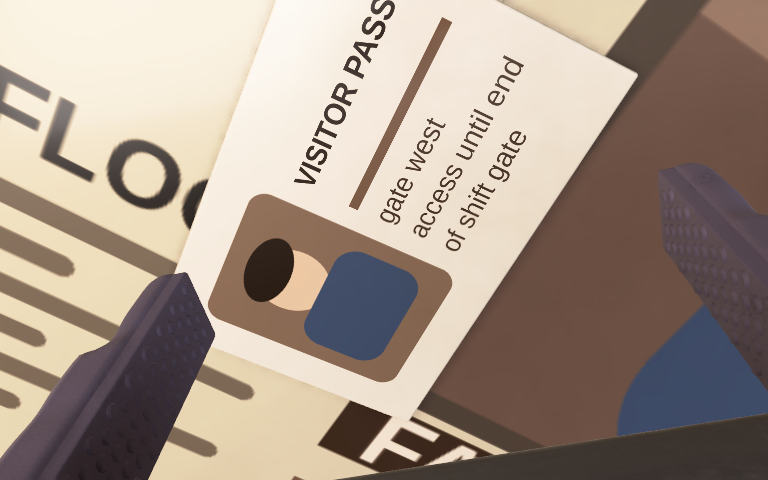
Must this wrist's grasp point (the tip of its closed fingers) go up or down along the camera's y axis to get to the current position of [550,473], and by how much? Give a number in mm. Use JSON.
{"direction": "down", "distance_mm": 17}

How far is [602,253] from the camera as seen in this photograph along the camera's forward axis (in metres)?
0.31

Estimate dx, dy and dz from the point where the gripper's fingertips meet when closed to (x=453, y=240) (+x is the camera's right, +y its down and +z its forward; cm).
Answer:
(2.5, -0.4, 15.6)

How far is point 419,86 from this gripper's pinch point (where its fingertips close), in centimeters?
14.1

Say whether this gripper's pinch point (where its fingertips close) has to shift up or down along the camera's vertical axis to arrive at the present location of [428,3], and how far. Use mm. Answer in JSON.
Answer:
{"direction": "up", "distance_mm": 100}

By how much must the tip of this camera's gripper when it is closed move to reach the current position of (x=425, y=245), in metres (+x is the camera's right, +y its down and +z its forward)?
(0.012, -0.002, 0.158)

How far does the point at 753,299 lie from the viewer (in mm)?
99

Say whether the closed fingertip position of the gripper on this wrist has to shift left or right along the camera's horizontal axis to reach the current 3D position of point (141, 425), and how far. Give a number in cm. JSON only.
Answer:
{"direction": "left", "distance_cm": 5.5}

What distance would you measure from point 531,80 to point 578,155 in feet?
0.14

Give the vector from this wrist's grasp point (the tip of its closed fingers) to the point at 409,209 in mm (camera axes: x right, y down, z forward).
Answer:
(4, -19, 149)

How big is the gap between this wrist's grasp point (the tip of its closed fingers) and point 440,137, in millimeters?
142

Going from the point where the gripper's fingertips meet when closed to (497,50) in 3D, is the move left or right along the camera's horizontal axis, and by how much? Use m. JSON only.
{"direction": "right", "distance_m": 0.039}

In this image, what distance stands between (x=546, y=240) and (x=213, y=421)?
8.55 inches

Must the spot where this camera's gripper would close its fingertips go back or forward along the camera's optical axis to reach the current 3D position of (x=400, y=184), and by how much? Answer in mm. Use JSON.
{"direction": "forward", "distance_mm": 143}

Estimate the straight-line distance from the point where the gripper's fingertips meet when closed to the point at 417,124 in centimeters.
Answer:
14.1

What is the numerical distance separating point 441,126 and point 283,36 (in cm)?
7.7

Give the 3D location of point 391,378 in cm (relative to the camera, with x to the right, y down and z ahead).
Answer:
(0.4, 7.6, 35.0)

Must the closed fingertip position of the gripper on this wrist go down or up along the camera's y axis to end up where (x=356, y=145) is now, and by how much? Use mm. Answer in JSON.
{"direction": "up", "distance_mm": 47}

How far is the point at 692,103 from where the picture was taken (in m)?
0.28

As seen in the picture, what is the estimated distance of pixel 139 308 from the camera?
0.470ft
